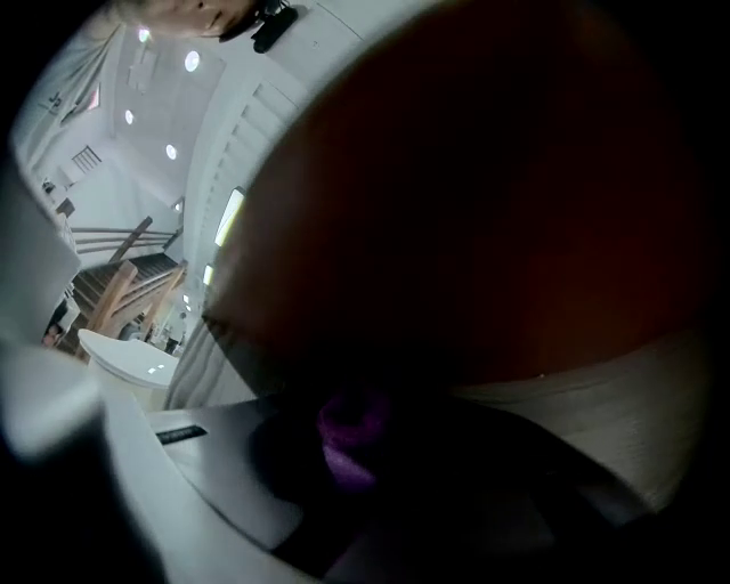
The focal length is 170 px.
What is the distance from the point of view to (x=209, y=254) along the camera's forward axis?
2.594 m

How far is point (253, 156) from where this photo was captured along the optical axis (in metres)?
1.272

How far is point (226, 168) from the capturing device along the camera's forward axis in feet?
4.414

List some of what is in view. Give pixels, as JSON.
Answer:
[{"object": "purple cloth", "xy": [346, 436]}, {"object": "grey shelf board", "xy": [616, 399]}, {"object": "red back panel", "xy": [514, 227]}]

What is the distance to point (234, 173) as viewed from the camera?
4.610 feet

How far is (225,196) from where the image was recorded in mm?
1636
